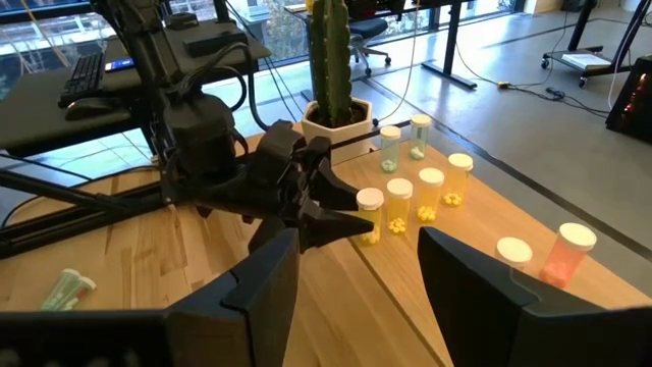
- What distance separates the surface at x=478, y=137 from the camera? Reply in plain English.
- Around 7.6 ft.
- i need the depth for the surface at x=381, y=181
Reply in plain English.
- About 1.5 ft.
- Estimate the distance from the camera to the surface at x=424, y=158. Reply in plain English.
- About 1.6 ft from the camera.
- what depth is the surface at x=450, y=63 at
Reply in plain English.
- Depth: 10.3 ft.
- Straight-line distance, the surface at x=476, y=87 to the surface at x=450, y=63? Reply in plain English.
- roughly 1.3 ft
